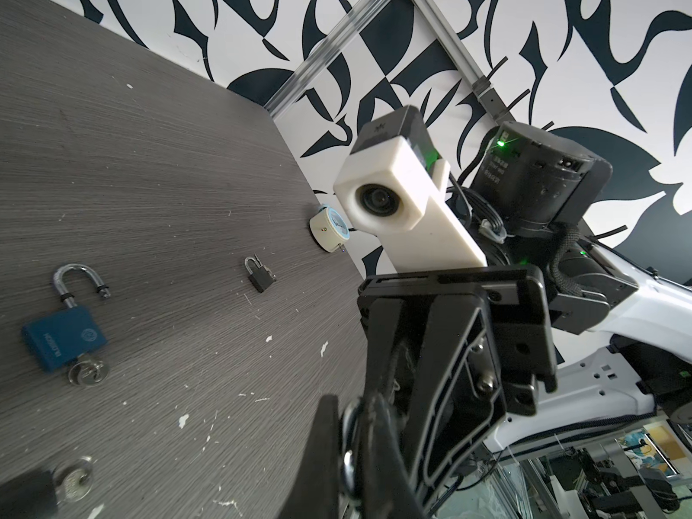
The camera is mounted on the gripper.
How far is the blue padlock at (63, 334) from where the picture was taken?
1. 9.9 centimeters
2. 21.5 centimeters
2
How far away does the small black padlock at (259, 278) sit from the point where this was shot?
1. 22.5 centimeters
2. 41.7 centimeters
2
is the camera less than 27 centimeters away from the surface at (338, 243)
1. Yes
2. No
2
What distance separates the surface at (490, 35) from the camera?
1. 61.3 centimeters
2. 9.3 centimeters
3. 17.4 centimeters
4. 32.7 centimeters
1
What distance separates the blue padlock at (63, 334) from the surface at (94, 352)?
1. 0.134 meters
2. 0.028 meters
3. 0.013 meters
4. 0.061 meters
2
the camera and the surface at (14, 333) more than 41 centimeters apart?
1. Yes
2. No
2
